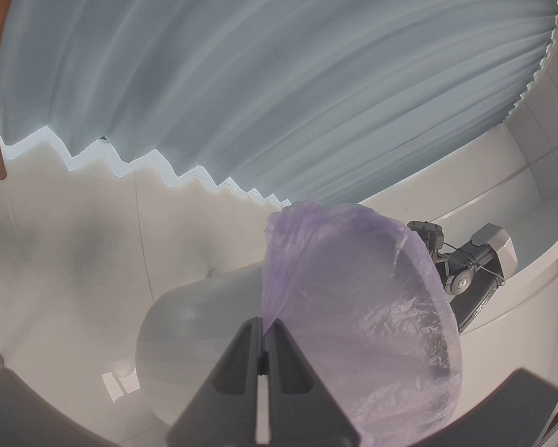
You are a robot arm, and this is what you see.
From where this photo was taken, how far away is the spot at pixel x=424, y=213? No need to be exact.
195 centimeters.
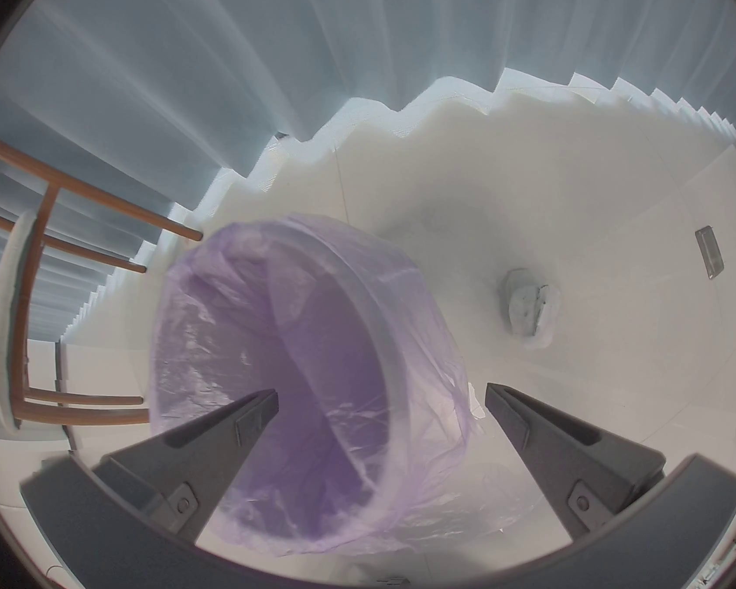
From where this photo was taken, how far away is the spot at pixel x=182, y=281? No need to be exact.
14 centimeters.
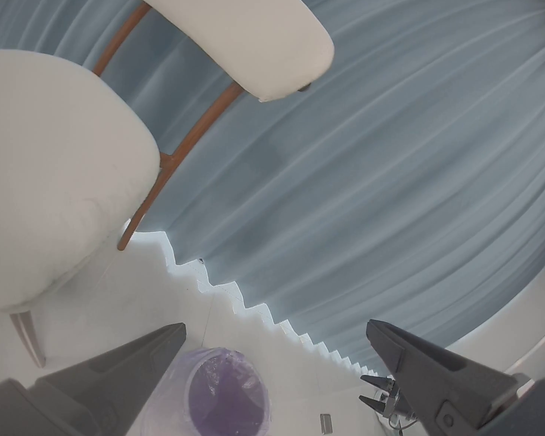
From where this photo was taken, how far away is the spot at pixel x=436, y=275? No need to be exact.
76 centimeters.
